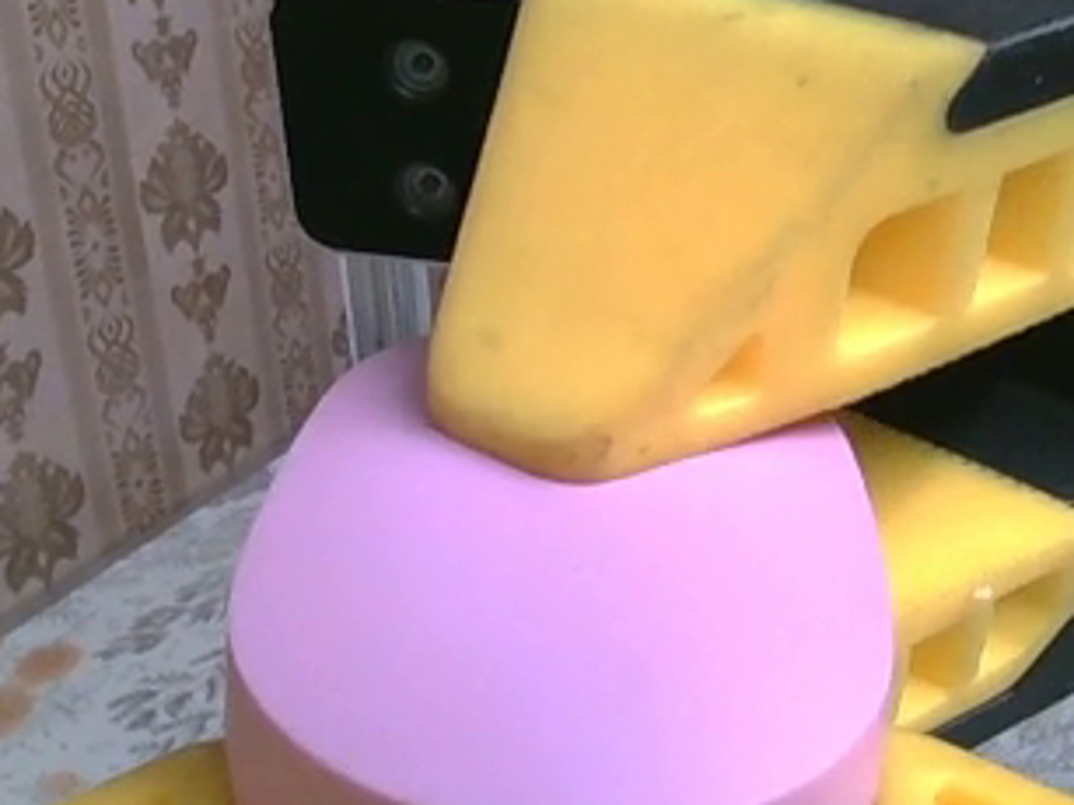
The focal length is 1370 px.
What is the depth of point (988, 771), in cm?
8.4
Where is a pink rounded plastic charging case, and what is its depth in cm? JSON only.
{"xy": [557, 733], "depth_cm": 7.0}
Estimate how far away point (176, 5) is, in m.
0.73
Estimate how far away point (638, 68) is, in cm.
8.9
